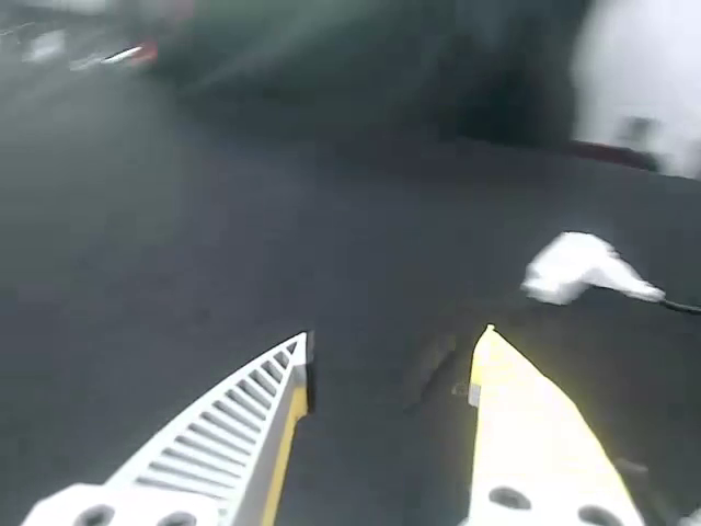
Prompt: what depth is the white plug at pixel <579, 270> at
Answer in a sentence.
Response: The white plug at pixel <579, 270> has a depth from the camera of 33.5 centimeters.

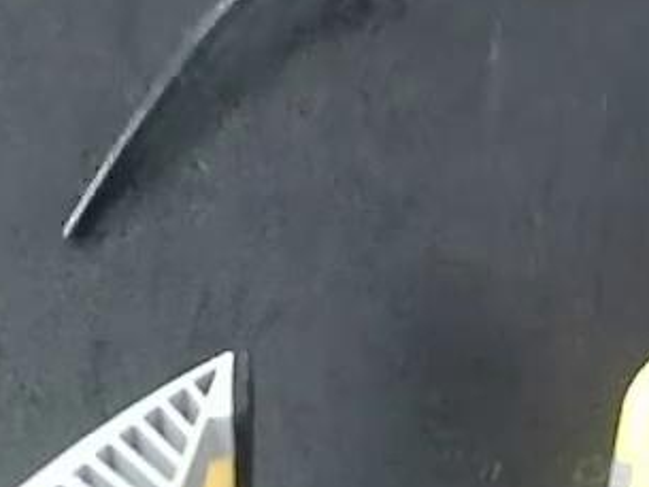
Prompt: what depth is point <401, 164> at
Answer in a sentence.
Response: Point <401, 164> has a depth from the camera of 17.8 centimeters.

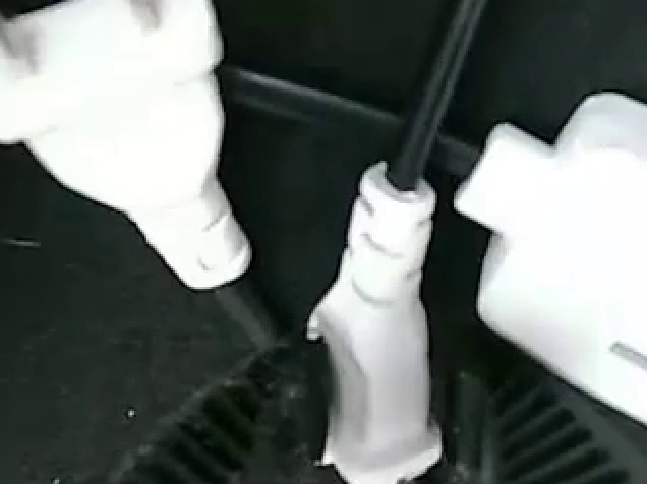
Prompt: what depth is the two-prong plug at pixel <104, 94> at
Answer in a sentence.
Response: The two-prong plug at pixel <104, 94> has a depth from the camera of 9.9 centimeters.

